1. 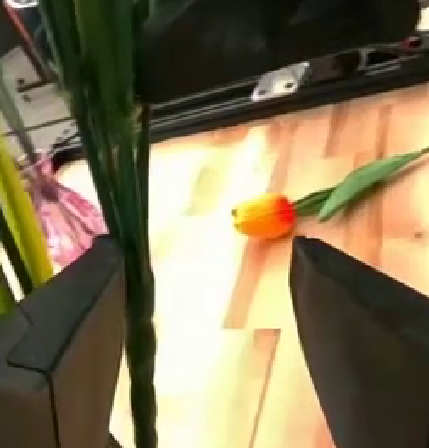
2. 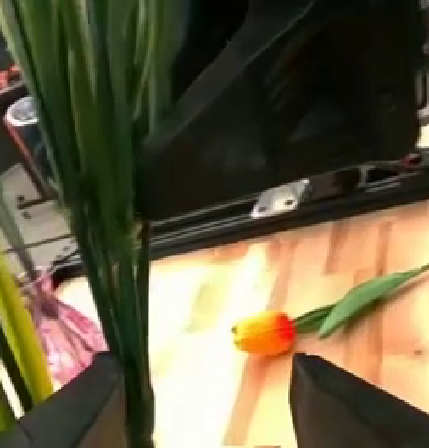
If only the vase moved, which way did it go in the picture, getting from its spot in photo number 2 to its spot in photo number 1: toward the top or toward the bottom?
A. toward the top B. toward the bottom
A
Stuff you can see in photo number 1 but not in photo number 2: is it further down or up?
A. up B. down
B
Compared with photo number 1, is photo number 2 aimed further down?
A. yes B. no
B
